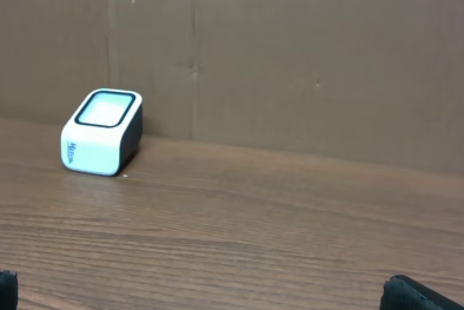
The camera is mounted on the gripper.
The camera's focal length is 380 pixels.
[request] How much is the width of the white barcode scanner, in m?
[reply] 0.109 meters or so.
